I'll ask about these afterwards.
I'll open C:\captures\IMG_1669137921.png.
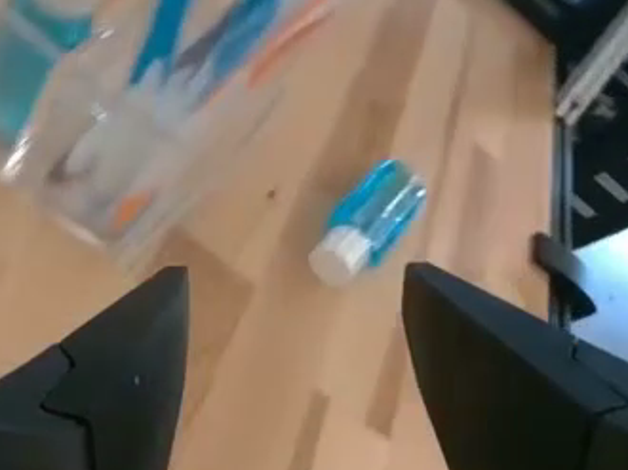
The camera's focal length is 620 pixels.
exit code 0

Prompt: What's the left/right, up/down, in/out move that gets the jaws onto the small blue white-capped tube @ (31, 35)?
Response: 8.2 cm left, 2.9 cm up and 11.1 cm forward

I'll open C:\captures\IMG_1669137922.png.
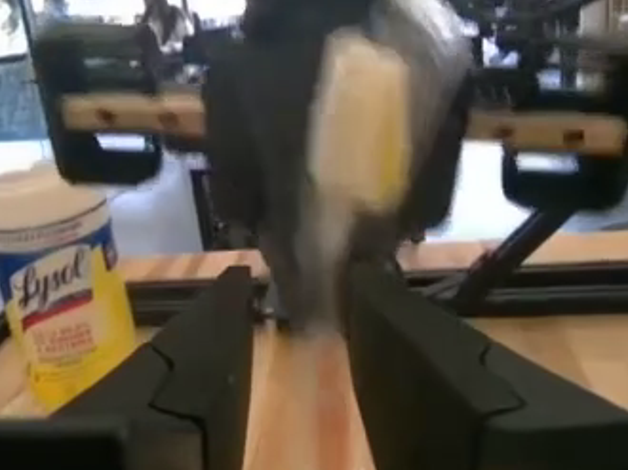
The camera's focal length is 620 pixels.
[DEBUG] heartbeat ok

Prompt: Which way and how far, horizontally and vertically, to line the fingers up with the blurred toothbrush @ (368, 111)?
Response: 1.2 cm right and 2.8 cm up

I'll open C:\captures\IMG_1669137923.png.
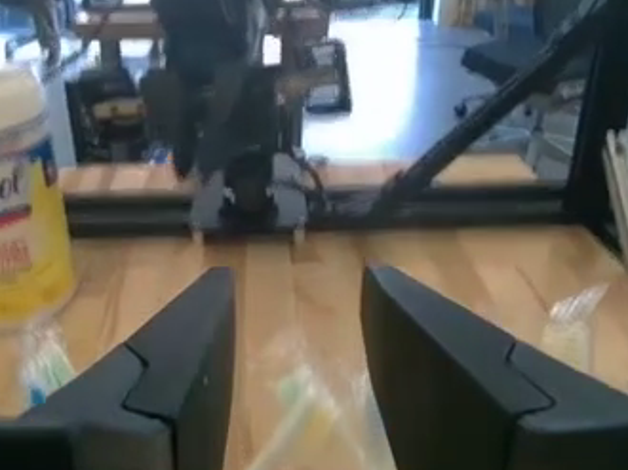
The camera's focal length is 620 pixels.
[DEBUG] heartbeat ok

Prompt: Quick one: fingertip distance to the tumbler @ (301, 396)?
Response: 38.0 cm

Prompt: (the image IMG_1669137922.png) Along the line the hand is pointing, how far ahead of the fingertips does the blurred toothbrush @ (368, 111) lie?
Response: 1.3 cm

